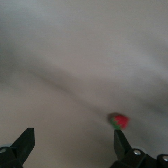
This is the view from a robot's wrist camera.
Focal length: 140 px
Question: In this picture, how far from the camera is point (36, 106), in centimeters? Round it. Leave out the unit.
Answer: 27

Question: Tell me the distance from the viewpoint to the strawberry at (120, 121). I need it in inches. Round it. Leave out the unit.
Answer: 10

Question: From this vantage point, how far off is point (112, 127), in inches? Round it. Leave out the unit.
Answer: 11

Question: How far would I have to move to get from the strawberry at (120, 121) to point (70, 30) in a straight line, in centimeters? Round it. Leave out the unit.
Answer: 19

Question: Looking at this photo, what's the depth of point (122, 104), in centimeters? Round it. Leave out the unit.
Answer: 27

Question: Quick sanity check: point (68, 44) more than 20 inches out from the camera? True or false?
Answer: False

